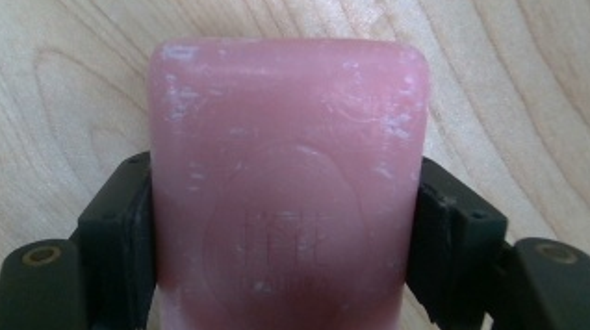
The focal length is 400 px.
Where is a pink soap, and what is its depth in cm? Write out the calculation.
Position in the image: (286, 203)
Endpoints: (156, 214), (412, 214)
Span in pixels = 412 - 156 = 256 px
True span ~ 4.4 cm
Distance = focal length * true span / span in pixels = 400 * 4.4 / 256 = 6.9 cm
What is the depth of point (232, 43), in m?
0.062
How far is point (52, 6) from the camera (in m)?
0.091
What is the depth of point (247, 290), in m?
0.070
